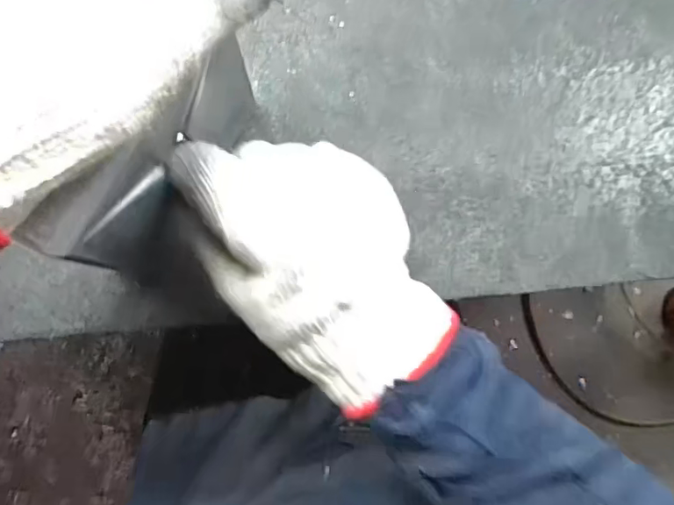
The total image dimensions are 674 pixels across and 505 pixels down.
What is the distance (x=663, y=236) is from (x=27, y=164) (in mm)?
381

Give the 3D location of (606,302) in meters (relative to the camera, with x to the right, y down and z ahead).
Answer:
(0.555, 0.101, 1.210)

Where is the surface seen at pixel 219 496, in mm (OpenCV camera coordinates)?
(-89, 182, 420)

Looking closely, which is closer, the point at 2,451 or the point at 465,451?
the point at 465,451

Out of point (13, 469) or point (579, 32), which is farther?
point (13, 469)

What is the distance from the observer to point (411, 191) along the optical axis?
357 mm

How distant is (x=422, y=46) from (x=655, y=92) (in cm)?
16.1

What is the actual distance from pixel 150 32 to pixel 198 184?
6.9cm

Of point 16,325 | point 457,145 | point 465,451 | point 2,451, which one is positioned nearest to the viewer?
point 465,451

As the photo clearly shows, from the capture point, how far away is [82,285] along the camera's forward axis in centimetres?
32.8

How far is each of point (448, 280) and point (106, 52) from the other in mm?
247

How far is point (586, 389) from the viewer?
1201 mm

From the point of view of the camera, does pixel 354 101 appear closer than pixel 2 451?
Yes

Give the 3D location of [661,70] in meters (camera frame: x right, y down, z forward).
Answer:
(0.219, -0.124, 0.387)

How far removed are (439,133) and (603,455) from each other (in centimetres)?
20.1

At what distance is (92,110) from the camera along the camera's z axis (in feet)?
0.558

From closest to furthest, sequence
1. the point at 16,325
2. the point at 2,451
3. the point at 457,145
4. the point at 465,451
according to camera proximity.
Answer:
the point at 465,451 < the point at 16,325 < the point at 457,145 < the point at 2,451

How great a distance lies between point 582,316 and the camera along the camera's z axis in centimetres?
120.6

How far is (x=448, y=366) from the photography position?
27.1cm

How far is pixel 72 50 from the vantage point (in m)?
0.175

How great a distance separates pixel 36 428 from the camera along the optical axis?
1017mm

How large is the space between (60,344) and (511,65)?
0.960 meters

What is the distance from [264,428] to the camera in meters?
0.444
